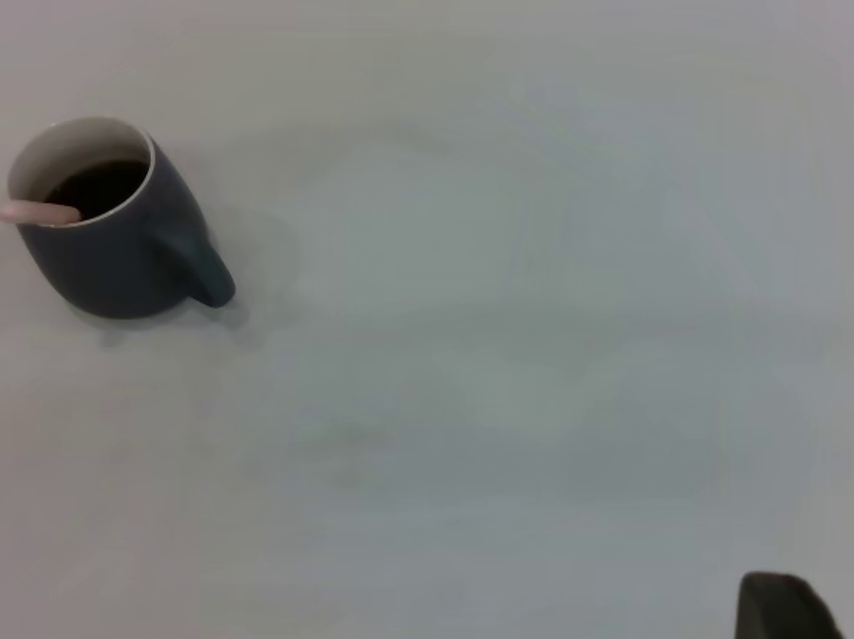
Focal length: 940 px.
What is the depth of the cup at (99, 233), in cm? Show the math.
True span ≈ 9.0 cm
Edge pixels: (39, 264), (189, 190)
Span in the image = sqrt((189 - 39)^2 + (264 - 190)^2) = 167 px
Depth = focal length * true span / span in the image = 940 * 9.0 / 167 = 50.7 cm
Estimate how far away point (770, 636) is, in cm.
10.5
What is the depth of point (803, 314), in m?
0.57
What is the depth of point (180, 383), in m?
0.55
